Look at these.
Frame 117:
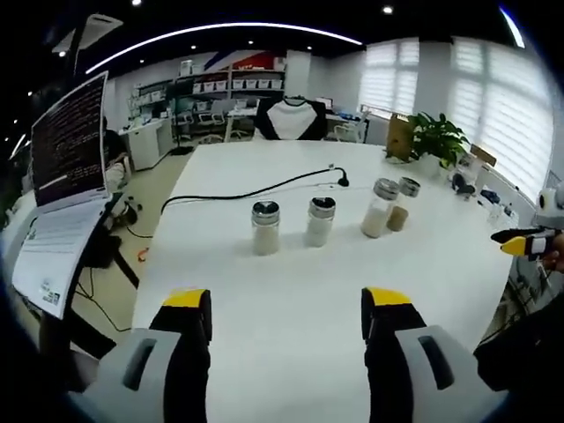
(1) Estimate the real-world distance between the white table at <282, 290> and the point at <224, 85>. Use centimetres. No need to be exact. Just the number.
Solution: 504
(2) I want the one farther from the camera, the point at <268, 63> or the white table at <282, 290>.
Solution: point at <268, 63>
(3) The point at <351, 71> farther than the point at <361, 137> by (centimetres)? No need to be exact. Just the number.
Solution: 86
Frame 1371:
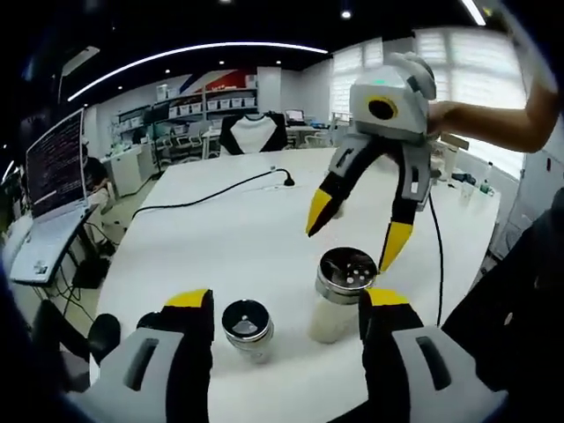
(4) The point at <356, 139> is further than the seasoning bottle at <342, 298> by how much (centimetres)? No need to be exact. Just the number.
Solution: 5
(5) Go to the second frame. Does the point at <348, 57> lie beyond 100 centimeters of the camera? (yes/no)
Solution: yes
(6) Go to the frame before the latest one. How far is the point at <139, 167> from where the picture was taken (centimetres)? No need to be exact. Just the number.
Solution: 237
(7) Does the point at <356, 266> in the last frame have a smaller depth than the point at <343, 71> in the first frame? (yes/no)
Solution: yes
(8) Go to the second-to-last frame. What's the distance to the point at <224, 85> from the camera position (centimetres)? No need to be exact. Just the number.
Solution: 373
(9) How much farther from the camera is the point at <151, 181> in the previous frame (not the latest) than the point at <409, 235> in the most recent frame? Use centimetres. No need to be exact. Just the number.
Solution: 200
